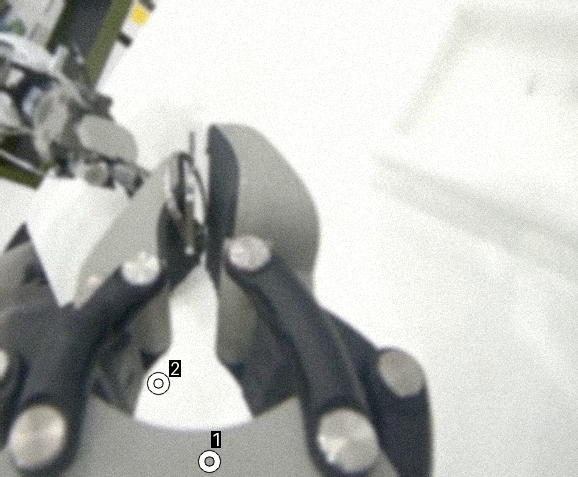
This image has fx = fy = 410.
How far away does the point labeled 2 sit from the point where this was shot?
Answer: 18.5 inches
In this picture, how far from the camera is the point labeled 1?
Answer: 2.6 inches
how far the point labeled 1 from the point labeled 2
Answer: 17.5 inches
